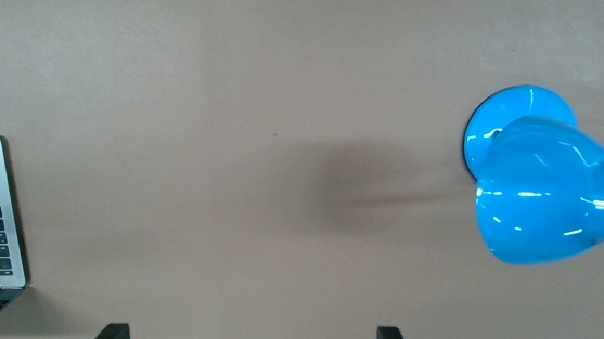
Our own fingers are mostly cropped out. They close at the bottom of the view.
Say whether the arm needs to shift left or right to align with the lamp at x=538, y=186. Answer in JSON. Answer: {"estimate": "right"}
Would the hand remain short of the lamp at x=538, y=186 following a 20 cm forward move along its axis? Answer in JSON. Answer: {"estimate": false}
